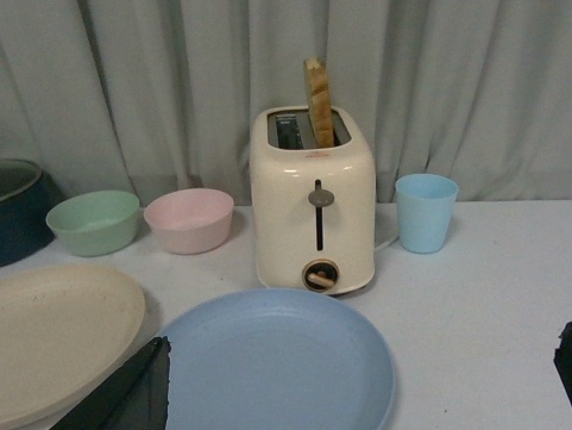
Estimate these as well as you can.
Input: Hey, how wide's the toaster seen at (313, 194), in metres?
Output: 0.125 metres
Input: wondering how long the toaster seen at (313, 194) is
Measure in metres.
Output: 0.187 metres
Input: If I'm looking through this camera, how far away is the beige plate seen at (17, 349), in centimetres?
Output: 46.7 centimetres
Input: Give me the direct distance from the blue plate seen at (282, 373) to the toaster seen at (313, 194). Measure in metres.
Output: 0.168 metres
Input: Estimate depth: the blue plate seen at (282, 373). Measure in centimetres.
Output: 43.2 centimetres
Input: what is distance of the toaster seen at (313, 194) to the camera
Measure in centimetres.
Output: 45.1 centimetres
